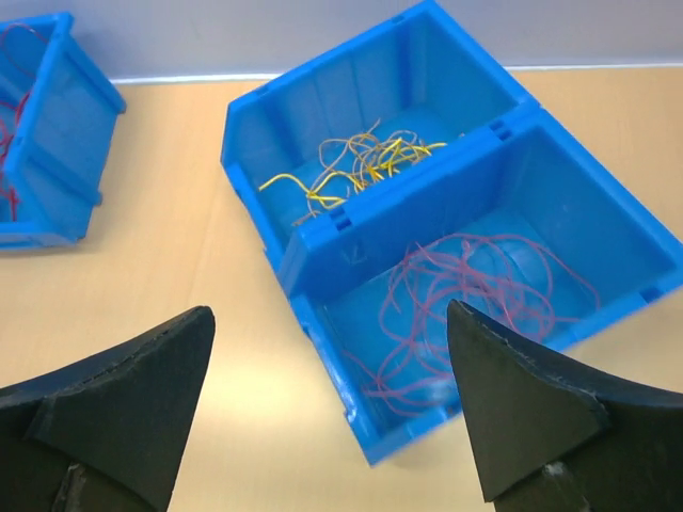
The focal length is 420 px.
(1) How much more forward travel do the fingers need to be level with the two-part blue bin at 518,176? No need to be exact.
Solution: ~0.20 m
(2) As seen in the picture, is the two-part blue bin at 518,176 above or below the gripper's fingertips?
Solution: above
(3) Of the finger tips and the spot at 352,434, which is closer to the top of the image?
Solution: the finger tips
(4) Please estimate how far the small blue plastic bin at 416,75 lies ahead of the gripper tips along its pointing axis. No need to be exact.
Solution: ~0.33 m
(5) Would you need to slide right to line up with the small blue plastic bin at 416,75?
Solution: yes
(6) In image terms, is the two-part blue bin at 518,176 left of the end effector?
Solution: no
